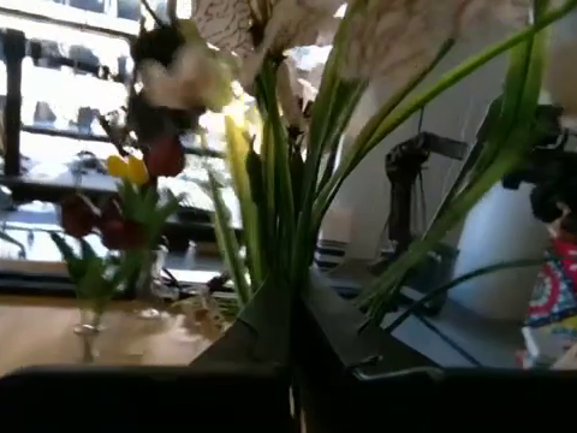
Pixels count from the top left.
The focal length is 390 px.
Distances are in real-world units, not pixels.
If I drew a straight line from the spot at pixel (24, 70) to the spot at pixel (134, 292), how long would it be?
27.5 inches
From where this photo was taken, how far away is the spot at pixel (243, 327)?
2.8 inches
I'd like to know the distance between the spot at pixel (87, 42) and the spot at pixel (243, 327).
137.9 inches
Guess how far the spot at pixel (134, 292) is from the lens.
32.4 inches
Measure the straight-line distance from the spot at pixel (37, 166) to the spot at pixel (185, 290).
28.9 inches
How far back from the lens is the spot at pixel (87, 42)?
114.0 inches
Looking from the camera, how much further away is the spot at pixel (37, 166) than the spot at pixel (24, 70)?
7.2 inches
